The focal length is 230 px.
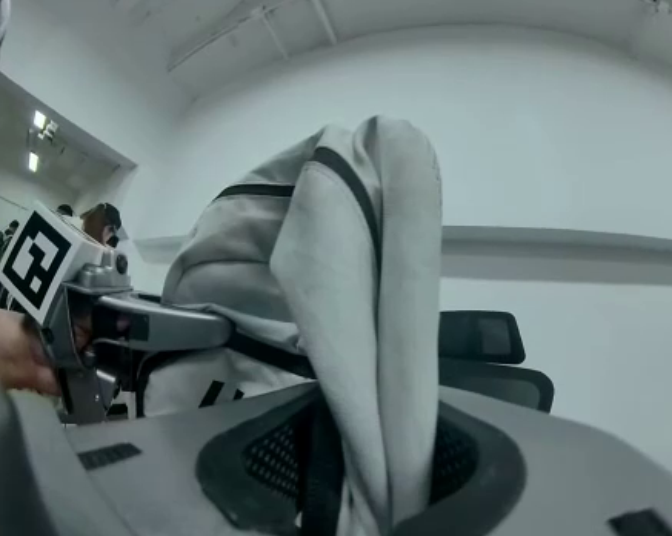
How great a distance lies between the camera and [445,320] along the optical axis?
74.8cm

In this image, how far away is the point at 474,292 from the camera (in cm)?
75.9

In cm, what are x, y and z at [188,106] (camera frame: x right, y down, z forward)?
(-148.9, -152.6, 181.8)

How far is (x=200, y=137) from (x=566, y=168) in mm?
2240

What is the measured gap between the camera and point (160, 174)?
1649 millimetres

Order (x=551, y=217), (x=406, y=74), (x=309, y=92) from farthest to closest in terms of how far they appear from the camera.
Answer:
(x=309, y=92)
(x=406, y=74)
(x=551, y=217)

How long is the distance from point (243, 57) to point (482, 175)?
2039 millimetres

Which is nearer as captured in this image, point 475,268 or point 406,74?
point 475,268

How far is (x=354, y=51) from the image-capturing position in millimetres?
1190

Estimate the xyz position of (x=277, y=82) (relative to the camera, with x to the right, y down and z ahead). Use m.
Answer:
(-0.459, -1.315, 1.380)

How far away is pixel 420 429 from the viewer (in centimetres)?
6.8

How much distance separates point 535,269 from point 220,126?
2065 millimetres

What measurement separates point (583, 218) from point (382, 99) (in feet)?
3.435

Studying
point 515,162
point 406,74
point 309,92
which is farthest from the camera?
point 309,92

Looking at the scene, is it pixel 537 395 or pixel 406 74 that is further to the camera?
pixel 406 74

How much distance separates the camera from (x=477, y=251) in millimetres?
788

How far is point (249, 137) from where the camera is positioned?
1284 millimetres

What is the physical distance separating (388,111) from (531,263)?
930mm

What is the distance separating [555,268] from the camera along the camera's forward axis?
64.6 centimetres

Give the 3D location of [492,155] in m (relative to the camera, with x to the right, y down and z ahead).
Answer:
(0.592, -0.432, 0.707)

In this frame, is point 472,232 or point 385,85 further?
point 385,85

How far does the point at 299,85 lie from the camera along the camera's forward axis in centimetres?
127.2

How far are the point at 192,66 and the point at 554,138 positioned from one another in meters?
2.654
